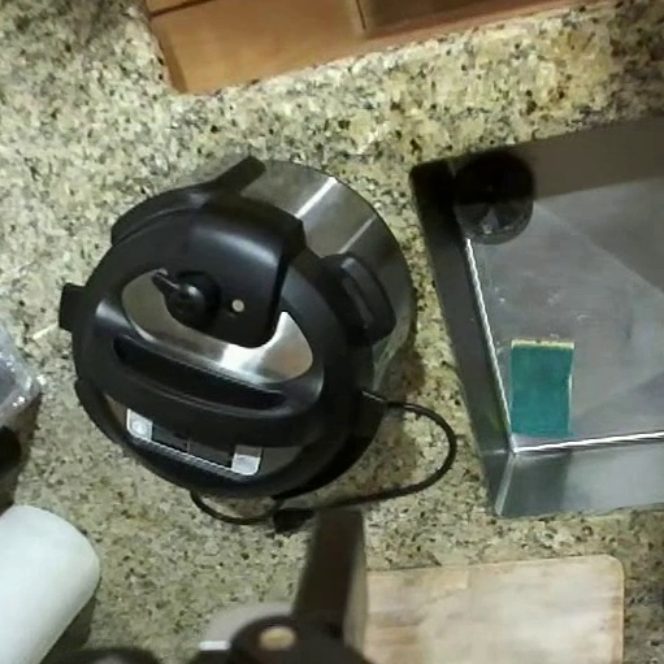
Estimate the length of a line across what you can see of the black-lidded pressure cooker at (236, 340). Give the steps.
Physical span ≈ 27.7 cm
Edge pixels: (143, 462), (352, 191)
Apparent span = √((352 − 143)² + (462 − 191)²) = 342 px
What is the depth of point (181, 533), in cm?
110.4
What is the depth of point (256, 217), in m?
0.67
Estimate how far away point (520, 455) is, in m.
1.14
